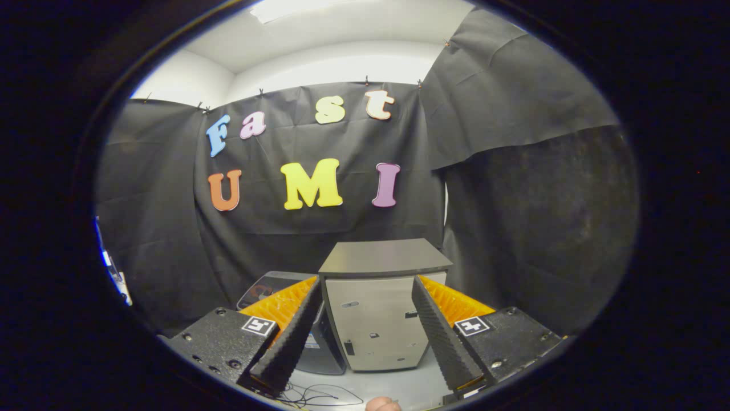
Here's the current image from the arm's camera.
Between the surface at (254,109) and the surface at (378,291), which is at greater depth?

the surface at (254,109)

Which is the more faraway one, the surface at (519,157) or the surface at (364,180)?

the surface at (364,180)

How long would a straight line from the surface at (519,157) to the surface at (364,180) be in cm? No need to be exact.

61 cm

